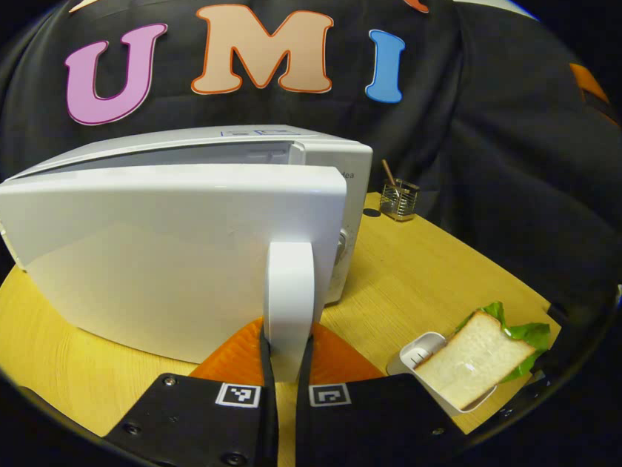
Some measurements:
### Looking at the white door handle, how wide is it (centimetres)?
2.3

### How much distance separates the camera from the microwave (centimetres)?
12.8

